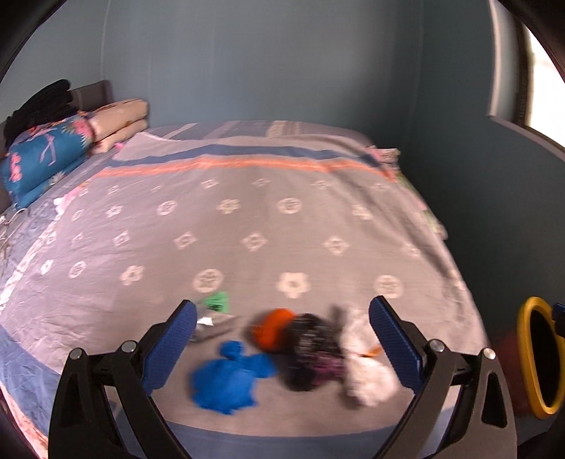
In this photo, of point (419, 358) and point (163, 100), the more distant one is point (163, 100).
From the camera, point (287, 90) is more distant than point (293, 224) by 80.7 cm.
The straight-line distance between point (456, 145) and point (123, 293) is 132.6 cm.
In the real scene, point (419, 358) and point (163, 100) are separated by 199.1 cm, point to point.
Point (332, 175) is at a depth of 57.7 cm.
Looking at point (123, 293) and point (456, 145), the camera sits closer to point (123, 293).
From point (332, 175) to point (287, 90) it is 106.8 cm.
